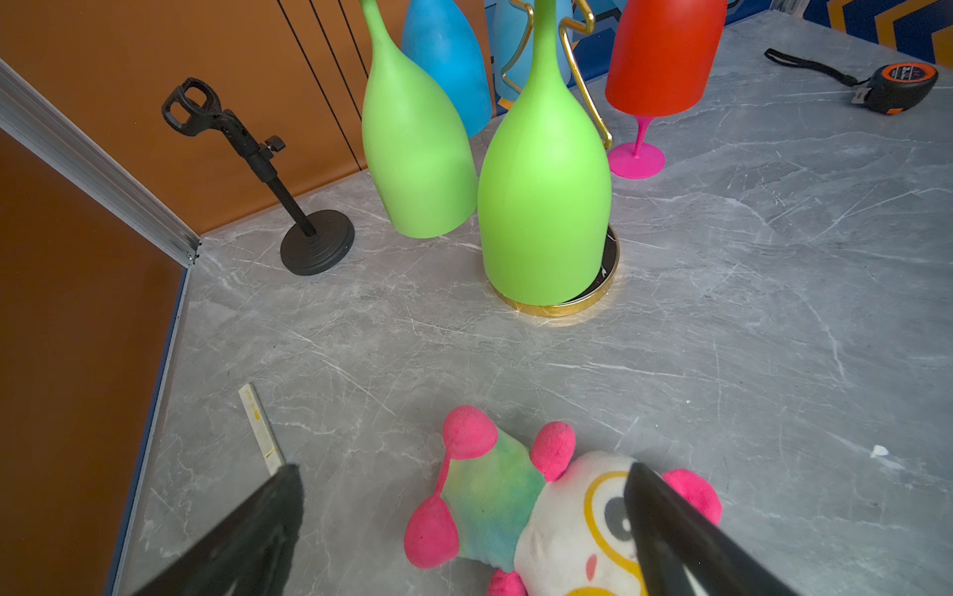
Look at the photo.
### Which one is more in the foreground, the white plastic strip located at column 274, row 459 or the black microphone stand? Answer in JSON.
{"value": "white plastic strip"}

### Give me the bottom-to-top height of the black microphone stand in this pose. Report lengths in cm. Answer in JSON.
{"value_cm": 19.9}

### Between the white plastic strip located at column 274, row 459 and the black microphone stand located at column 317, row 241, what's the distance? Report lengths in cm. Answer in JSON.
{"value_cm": 27.0}

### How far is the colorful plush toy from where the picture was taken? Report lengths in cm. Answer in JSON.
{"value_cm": 21.3}

